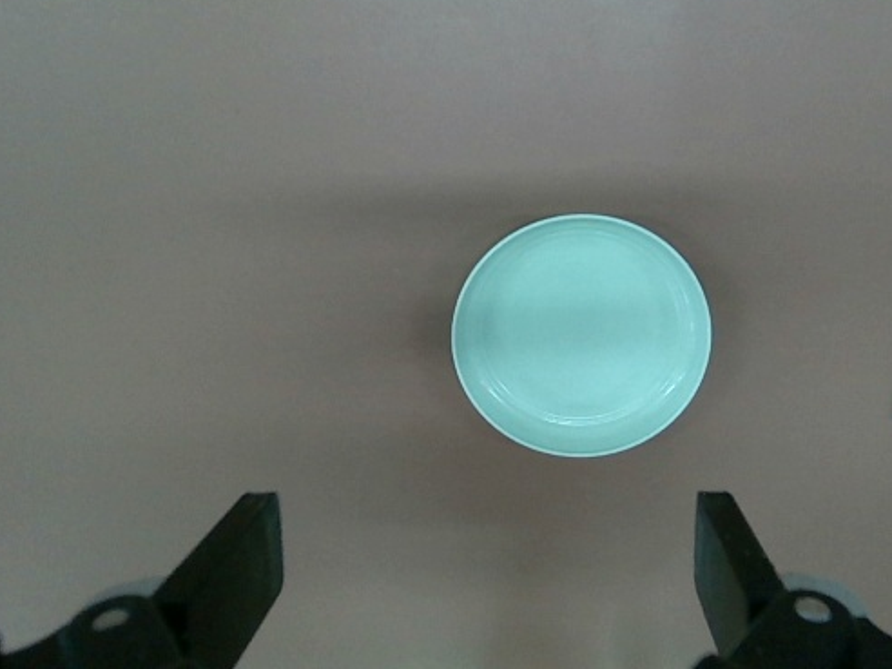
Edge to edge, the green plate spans twenty centimetres.
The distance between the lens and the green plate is fifty-five centimetres.
